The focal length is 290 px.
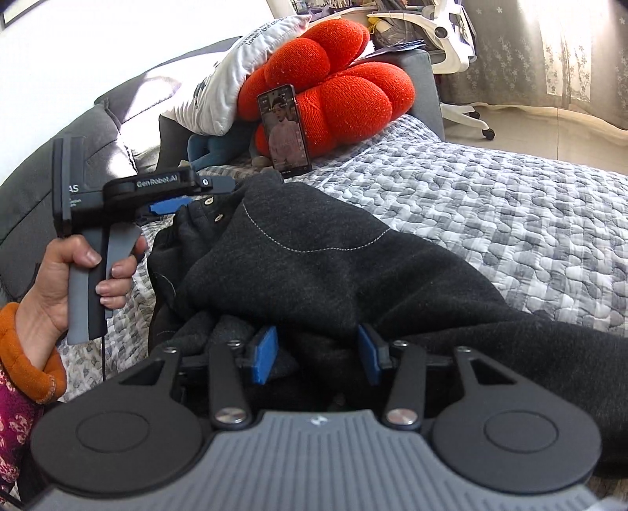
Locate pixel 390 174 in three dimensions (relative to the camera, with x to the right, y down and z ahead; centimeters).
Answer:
(9.9, -11.5, 37.0)

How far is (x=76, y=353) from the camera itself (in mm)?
358

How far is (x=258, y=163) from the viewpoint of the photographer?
1.862 ft

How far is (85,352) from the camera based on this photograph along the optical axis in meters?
0.352

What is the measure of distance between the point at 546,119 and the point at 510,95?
0.911 feet

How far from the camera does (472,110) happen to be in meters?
1.332

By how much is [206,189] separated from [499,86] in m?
1.907

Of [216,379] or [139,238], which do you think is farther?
[139,238]

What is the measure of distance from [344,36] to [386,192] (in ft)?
1.197

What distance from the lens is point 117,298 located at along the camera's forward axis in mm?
223

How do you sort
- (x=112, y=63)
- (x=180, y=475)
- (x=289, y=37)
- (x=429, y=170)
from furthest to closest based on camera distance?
(x=112, y=63) > (x=289, y=37) > (x=429, y=170) > (x=180, y=475)

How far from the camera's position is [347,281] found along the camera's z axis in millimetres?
154

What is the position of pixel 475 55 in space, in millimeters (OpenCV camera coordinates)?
(757, -982, 982)

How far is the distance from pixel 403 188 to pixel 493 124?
1450mm

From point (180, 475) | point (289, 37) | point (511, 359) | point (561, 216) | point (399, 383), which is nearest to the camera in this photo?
point (180, 475)

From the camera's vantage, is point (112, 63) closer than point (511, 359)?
No

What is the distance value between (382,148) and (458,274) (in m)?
0.358

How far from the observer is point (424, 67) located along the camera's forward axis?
0.629 meters

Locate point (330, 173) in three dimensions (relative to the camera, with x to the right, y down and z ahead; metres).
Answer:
(0.021, -0.137, 0.444)

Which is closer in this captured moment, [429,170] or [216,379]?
[216,379]

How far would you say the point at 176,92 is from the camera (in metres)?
0.728

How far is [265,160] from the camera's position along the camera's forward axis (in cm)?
56.9

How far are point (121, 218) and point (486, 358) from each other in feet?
0.936
